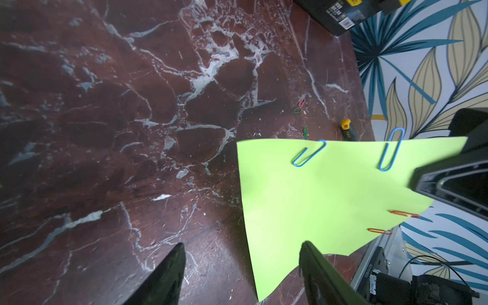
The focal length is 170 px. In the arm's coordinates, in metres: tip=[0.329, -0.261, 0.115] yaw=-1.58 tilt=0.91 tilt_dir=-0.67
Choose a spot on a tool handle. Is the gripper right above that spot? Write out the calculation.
Tool handle: at (346, 130)
Going straight down, the gripper lands at: (183, 222)
Offset right in the picture ≈ 0.362 m
Offset up in the picture ≈ 0.156 m
Picture right, in the arm's axes = (cos(yaw), sin(yaw)) = (cos(-1.58), sin(-1.58)) = (-0.009, -1.000)
Picture up, in the arm's axes = (-sin(yaw), cos(yaw)) = (1.000, -0.009)
Move = offset right × picture right + offset up × picture up = 0.362 × (-0.009, -1.000) + 0.156 × (1.000, -0.009) = (0.153, -0.363) m
New position = tip + move = (0.329, -0.261) + (0.153, -0.363) = (0.482, -0.624) m
Distance to move = √(0.153² + (-0.363)²) = 0.394 m
Lined up (within 0.02 m)? 0.394 ≥ 0.02, so no
